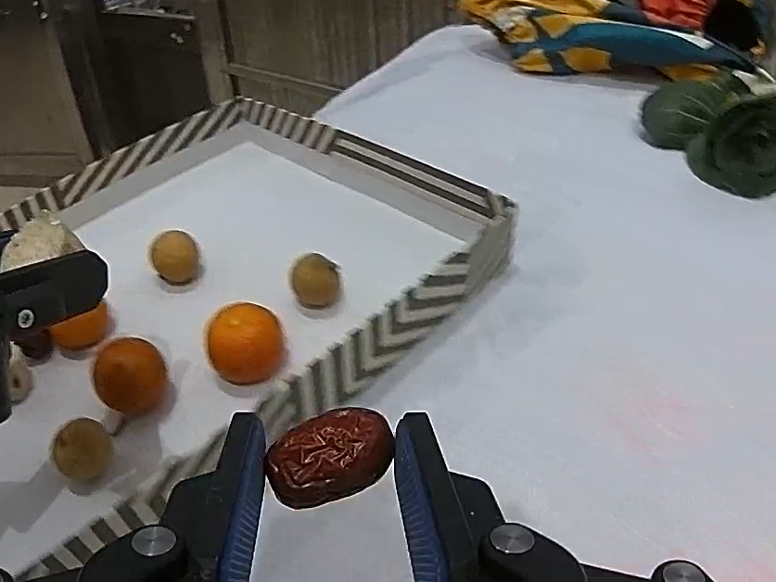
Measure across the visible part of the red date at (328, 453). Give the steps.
Real span ~ 1.8 cm
Endpoints: (314, 417), (345, 496)
Span in the image = sqrt((345 - 314)**2 + (496 - 417)**2) = 85 px
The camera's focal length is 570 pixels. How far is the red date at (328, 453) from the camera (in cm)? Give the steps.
Distance = focal length * real span / span in the image = 570 * 1.8 / 85 = 12.1 cm
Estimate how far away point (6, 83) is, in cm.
184.5
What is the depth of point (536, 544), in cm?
7.4
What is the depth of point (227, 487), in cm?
9.4
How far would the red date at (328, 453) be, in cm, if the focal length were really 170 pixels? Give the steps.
Distance = focal length * real span / span in the image = 170 * 1.8 / 85 = 3.6 cm
